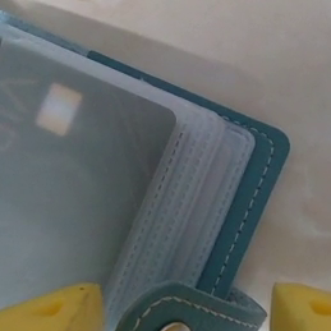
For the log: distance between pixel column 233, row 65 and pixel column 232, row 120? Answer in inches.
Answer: 0.6 inches.
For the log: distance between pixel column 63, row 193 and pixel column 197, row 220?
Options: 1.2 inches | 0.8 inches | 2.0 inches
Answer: 1.2 inches
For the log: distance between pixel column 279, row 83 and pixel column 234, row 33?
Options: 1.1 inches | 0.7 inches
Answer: 0.7 inches
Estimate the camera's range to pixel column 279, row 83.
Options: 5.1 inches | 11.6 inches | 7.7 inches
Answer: 5.1 inches
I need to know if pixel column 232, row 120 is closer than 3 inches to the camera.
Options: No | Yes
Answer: No
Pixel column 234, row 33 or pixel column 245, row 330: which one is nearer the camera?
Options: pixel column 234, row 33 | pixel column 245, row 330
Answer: pixel column 245, row 330
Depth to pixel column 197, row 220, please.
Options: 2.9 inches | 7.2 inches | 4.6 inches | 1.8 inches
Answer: 4.6 inches
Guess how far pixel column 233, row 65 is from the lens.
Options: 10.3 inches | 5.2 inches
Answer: 5.2 inches
